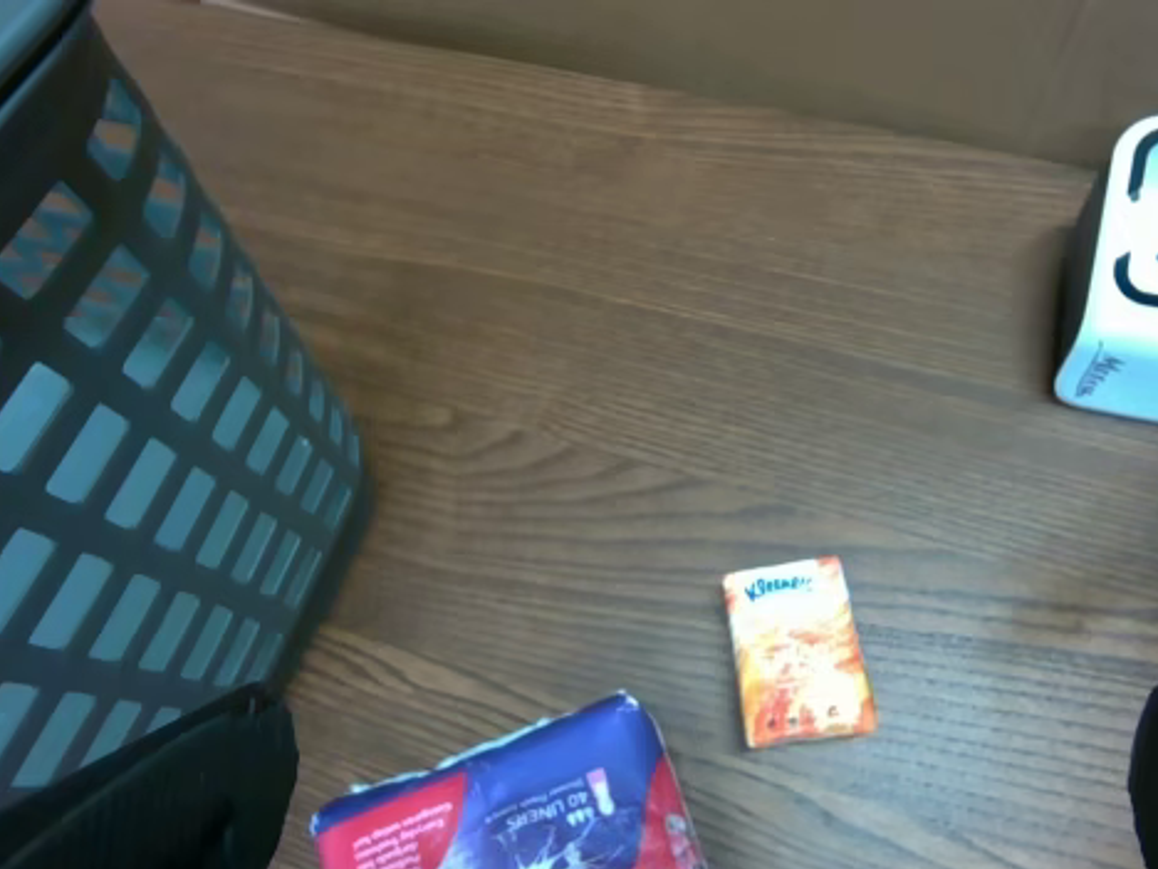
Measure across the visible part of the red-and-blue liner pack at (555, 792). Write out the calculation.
True size ≈ 12.5 cm
Edge pixels: (355, 792), (679, 792)
Size in pixels = 679 - 355 = 324 px
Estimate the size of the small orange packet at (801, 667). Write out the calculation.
True size ≈ 7.2 cm
Edge pixels: (786, 565), (813, 739)
Size in pixels = sqrt((813 - 786)^2 + (739 - 565)^2) = 176 px
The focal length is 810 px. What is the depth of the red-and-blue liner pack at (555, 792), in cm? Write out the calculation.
Depth = focal length * true size / size in pixels = 810 * 12.5 / 324 = 31.2 cm
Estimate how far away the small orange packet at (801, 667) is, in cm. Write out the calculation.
Depth = focal length * true size / size in pixels = 810 * 7.2 / 176 = 33.1 cm
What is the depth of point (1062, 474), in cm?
39.5
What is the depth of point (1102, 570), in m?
0.374
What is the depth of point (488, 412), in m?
0.429
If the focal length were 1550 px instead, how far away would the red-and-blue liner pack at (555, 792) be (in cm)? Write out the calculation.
Depth = focal length * true size / size in pixels = 1550 * 12.5 / 324 = 59.8 cm
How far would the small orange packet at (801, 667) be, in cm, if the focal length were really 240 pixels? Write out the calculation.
Depth = focal length * true size / size in pixels = 240 * 7.2 / 176 = 9.8 cm
